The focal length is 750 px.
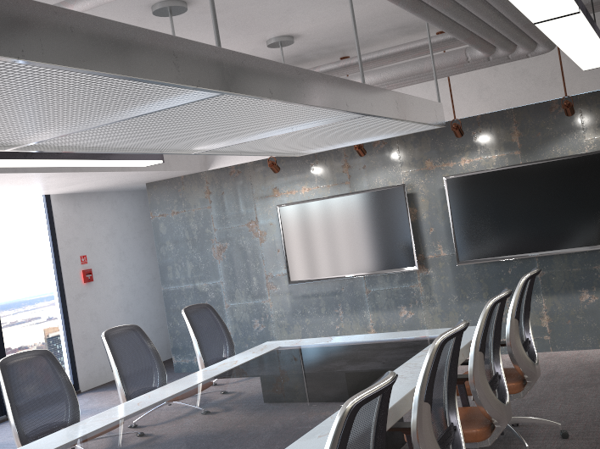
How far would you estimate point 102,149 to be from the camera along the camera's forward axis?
4.41m

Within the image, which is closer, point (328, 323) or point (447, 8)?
point (447, 8)

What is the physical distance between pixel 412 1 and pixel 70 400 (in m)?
3.22

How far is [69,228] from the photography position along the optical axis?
32.1 ft

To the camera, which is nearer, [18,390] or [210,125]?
[210,125]

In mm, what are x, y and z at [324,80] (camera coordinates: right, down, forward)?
(133, -785, 4071)

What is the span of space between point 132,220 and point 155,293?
1.14 m

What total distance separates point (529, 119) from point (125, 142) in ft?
15.7

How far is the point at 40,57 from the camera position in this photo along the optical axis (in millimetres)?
2239

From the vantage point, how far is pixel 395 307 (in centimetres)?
848

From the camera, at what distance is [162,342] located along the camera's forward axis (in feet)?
36.6

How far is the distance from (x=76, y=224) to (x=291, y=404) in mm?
6625

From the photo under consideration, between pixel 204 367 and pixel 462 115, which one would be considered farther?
pixel 462 115

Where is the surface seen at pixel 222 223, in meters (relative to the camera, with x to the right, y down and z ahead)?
(-0.97, -0.02, 9.44)

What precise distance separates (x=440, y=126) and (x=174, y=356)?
17.8 feet

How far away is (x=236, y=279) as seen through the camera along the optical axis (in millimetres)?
9410

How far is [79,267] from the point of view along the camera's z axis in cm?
986

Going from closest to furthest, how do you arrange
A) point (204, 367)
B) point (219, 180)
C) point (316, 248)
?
1. point (204, 367)
2. point (316, 248)
3. point (219, 180)

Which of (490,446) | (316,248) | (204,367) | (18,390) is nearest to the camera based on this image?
(18,390)

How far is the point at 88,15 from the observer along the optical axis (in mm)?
2455

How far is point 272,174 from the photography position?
29.7 feet

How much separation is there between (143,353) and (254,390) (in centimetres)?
123

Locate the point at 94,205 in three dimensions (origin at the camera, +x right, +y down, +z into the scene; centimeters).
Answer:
(-281, -26, 1027)
